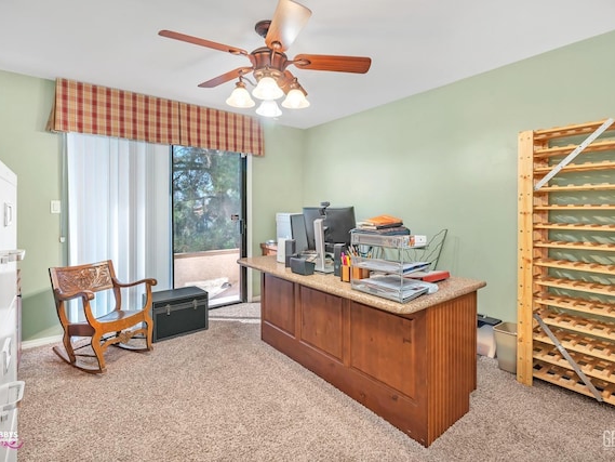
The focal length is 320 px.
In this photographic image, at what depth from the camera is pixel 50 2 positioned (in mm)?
1916

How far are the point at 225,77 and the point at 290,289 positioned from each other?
1699mm

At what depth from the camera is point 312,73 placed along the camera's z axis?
2951 millimetres

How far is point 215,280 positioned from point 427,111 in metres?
3.38

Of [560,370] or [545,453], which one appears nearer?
[545,453]

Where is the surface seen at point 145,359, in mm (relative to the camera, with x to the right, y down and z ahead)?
(-1405, 1112, 2753)

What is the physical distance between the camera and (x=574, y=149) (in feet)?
7.37

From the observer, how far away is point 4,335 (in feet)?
3.74

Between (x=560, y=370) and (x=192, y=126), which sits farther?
(x=192, y=126)

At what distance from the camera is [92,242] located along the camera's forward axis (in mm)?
3250

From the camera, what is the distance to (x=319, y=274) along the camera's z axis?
2.45 meters

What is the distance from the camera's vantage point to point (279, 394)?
2.25 meters

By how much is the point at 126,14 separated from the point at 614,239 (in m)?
3.64

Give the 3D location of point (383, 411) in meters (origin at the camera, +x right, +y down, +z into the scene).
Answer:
(0.46, 1.11, 1.99)

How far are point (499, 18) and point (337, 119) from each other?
2.45m

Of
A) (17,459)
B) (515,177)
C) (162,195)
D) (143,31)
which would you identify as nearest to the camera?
(17,459)

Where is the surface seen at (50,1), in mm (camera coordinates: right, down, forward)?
(-1552, -1381, 1904)

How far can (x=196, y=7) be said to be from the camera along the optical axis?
197 cm

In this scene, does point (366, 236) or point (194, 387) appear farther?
point (194, 387)

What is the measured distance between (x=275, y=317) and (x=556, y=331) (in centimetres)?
222

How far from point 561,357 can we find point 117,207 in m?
4.15

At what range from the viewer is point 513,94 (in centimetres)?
278

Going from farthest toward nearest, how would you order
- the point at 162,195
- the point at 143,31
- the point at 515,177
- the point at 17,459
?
1. the point at 162,195
2. the point at 515,177
3. the point at 143,31
4. the point at 17,459
